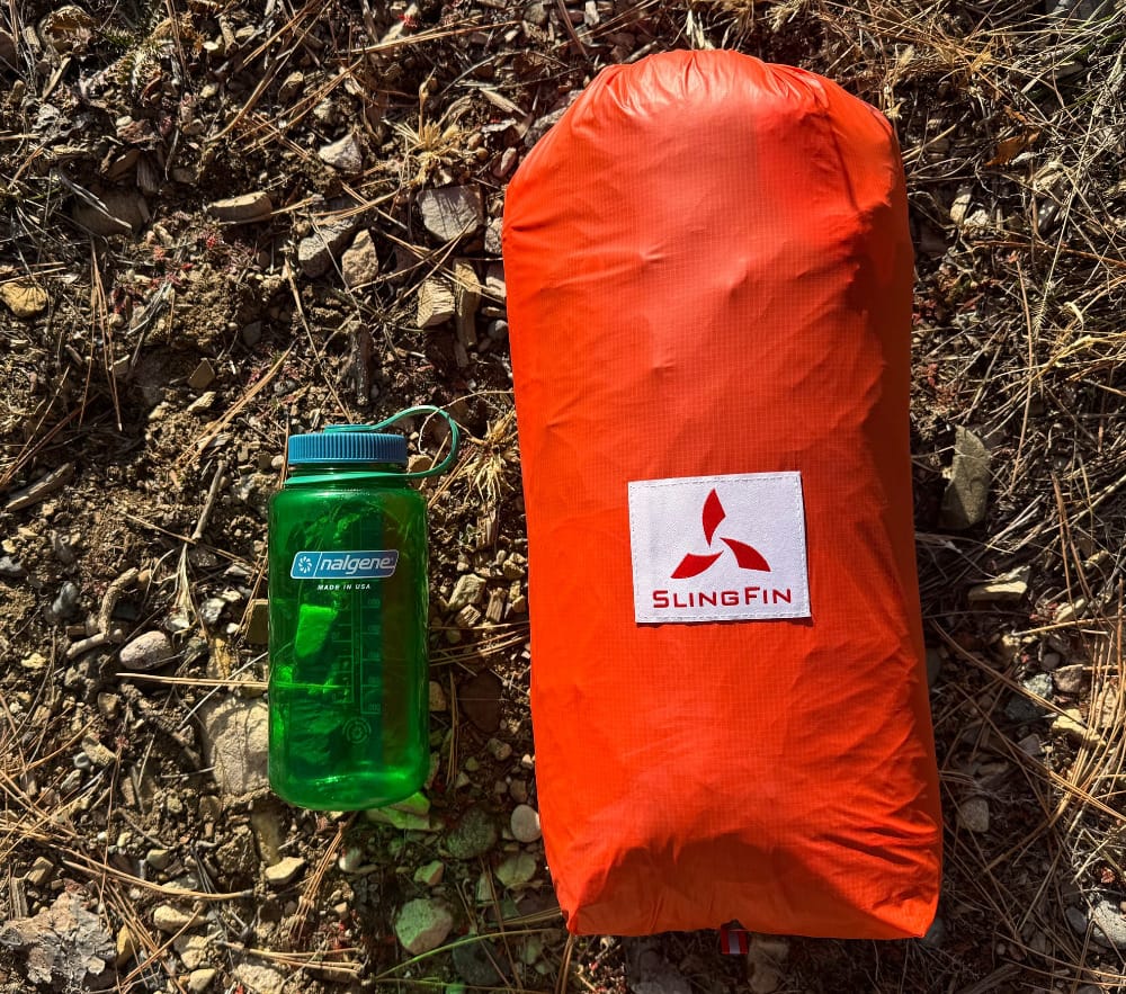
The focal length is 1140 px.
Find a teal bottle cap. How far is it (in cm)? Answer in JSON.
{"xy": [347, 446], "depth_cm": 63.8}
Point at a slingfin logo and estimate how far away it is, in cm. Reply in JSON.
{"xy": [726, 551], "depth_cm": 55.6}
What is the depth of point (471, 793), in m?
0.706
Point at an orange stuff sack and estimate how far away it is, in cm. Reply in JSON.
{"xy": [725, 503], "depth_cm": 55.6}
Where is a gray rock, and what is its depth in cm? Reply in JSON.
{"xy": [238, 745], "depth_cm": 71.5}
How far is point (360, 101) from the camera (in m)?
0.733
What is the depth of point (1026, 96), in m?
0.711
